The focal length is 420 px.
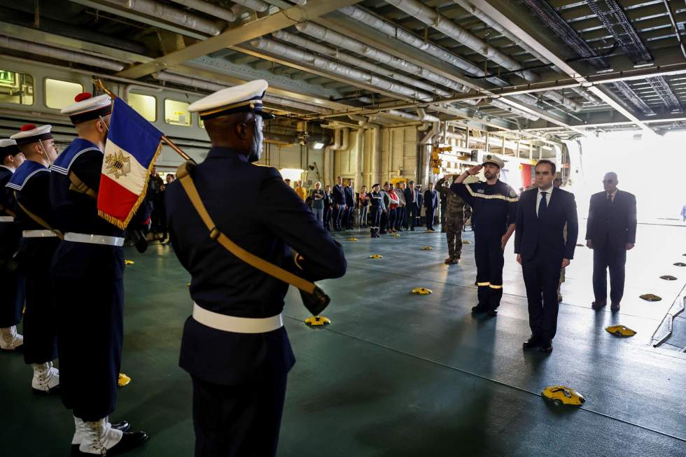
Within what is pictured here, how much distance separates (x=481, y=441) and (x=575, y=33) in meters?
8.60

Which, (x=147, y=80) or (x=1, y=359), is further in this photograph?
(x=147, y=80)

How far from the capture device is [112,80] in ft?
37.9

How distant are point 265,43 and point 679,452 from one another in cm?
839

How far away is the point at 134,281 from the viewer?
695 cm

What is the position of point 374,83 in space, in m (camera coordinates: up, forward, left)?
(3.88, 11.32, -0.85)

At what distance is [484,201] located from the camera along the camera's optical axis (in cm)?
553

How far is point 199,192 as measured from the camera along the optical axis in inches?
60.2

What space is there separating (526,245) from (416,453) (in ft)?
8.85

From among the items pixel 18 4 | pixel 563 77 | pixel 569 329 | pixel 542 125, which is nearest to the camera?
pixel 569 329

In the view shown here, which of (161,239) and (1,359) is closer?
(1,359)

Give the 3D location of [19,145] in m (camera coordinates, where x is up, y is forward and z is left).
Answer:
(0.63, 3.21, 2.46)

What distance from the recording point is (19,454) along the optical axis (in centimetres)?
250

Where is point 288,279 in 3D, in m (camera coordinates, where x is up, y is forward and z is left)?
(-0.18, 1.53, 0.20)

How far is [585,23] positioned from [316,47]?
5354 millimetres

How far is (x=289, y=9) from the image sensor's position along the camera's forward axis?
6688 mm

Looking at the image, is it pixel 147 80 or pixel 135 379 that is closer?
pixel 135 379

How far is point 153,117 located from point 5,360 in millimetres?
10882

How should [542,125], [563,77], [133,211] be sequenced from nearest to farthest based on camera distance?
1. [133,211]
2. [563,77]
3. [542,125]

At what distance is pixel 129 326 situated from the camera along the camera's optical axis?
483 centimetres

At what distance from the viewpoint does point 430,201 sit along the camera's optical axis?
16844 millimetres

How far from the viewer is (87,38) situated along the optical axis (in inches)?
338

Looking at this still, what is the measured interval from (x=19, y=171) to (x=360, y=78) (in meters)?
8.89
